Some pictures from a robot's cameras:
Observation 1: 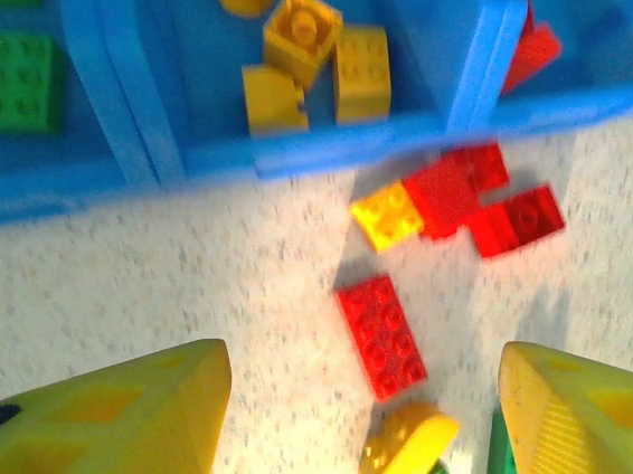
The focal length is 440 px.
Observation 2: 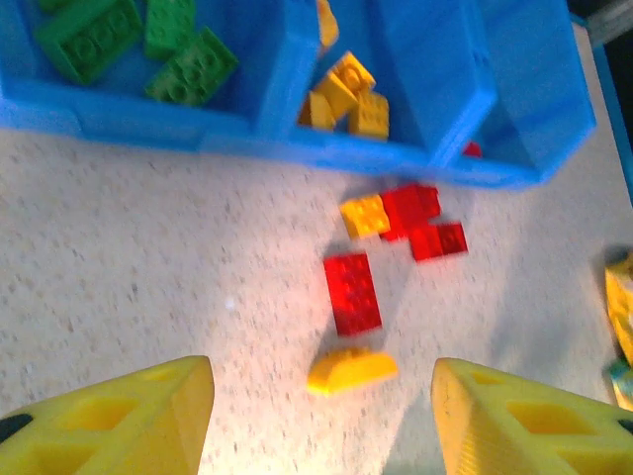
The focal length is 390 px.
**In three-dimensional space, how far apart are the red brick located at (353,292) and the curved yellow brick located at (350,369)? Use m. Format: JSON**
{"value_m": 0.058}

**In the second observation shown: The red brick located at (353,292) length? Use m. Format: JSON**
{"value_m": 0.061}

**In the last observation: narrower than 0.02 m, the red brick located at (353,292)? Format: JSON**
{"value": false}

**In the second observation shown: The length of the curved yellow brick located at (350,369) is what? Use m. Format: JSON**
{"value_m": 0.065}

